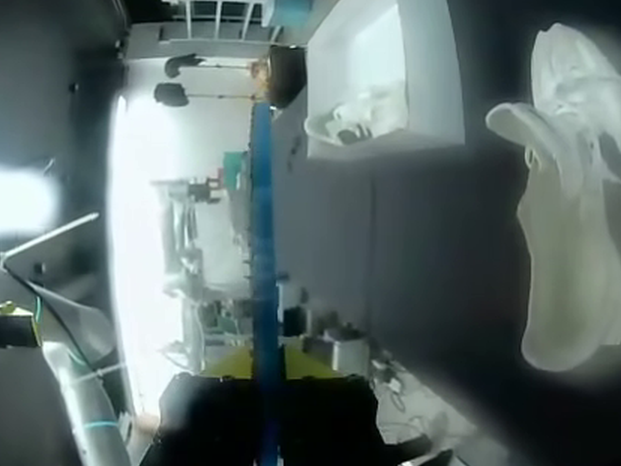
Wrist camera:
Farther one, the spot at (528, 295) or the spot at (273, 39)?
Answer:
spot at (273, 39)
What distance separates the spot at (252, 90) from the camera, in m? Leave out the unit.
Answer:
4.37
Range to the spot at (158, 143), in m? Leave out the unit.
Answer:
4.04
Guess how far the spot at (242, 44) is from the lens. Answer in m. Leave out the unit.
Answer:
4.18
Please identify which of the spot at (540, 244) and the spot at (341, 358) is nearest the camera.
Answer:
spot at (540, 244)
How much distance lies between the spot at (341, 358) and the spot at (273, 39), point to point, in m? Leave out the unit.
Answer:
4.46
